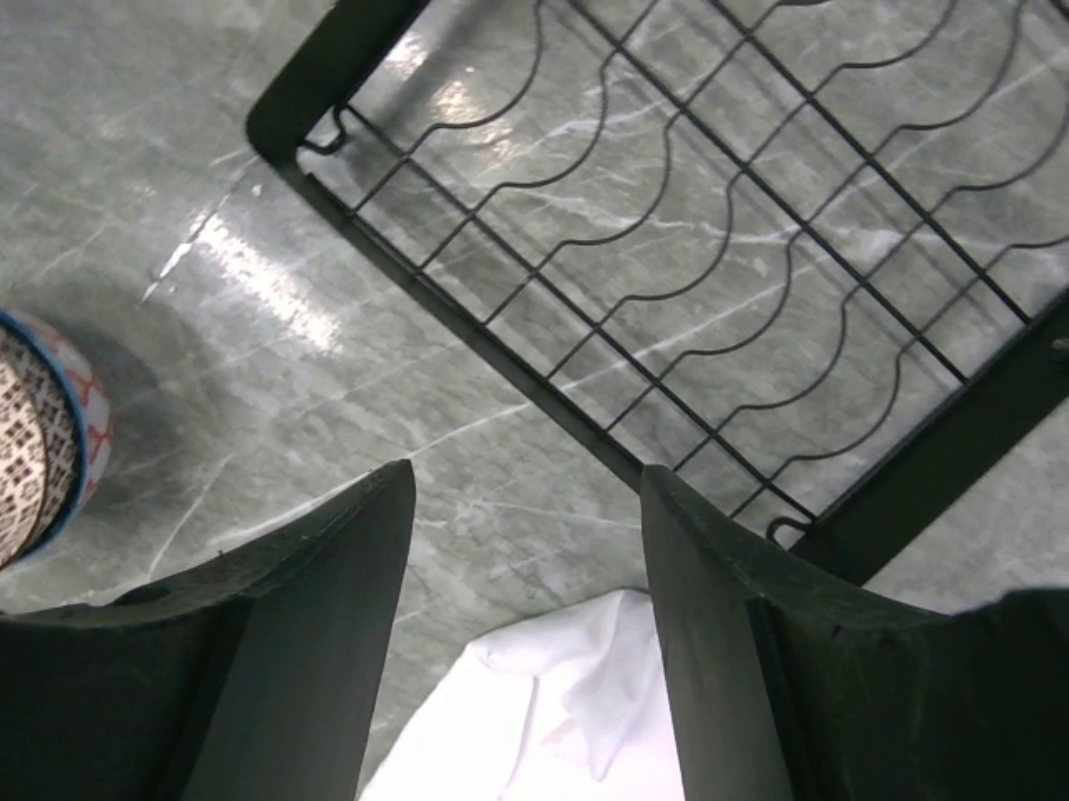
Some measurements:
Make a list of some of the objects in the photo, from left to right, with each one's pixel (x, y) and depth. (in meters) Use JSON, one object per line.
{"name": "blue rimmed cup", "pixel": [86, 404], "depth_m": 0.262}
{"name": "white cloth", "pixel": [570, 705], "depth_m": 0.331}
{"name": "black metal dish rack", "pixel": [942, 347], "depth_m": 0.308}

